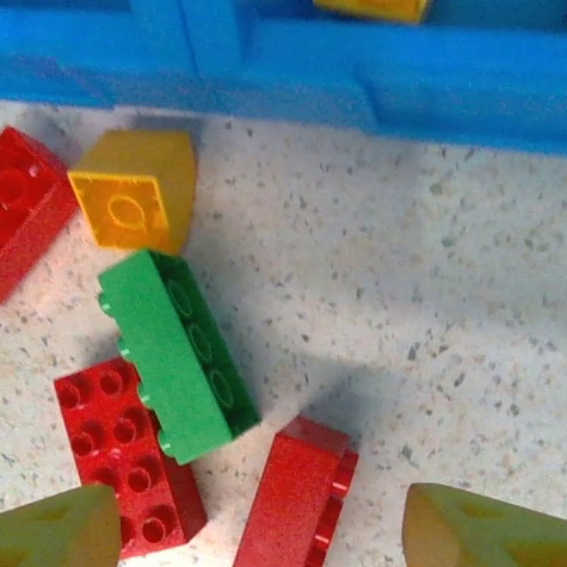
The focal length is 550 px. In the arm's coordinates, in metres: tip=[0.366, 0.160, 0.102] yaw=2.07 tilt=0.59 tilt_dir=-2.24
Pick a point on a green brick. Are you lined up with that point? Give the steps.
Green brick: at (177, 352)
Spot straight below the gripper: (314, 451)
Offset right in the image ≈ -0.040 m
Offset up in the image ≈ 0.027 m
Image right, in the arm's axes = (cos(yaw), sin(yaw)) = (cos(2.07), sin(2.07)) = (-0.479, 0.878)
Image up, in the arm's axes = (-sin(yaw), cos(yaw)) = (-0.878, -0.479)
Move = offset right × image right + offset up × image up = -0.040 × (-0.479, 0.878) + 0.027 × (-0.878, -0.479) = (-0.005, -0.048) m
Goal = tip + move = (0.366, 0.160) + (-0.005, -0.048) = (0.361, 0.112) m
Length of the move = √((-0.005)² + (-0.048)²) = 0.048 m
Lined up (within 0.02 m)? 0.048 ≥ 0.02, so no
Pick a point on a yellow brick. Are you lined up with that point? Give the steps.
Yellow brick: at (135, 191)
Spot straight below the gripper: (314, 451)
Offset right in the image ≈ -0.060 m
Offset up in the image ≈ 0.080 m
Image right, in the arm's axes = (cos(yaw), sin(yaw)) = (cos(2.07), sin(2.07)) = (-0.479, 0.878)
Image up, in the arm's axes = (-sin(yaw), cos(yaw)) = (-0.878, -0.479)
Move = offset right × image right + offset up × image up = -0.060 × (-0.479, 0.878) + 0.080 × (-0.878, -0.479) = (-0.041, -0.091) m
Goal = tip + move = (0.366, 0.160) + (-0.041, -0.091) = (0.325, 0.069) m
Length of the move = √((-0.041)² + (-0.091)²) = 0.100 m
Lined up (within 0.02 m)? 0.100 ≥ 0.02, so no
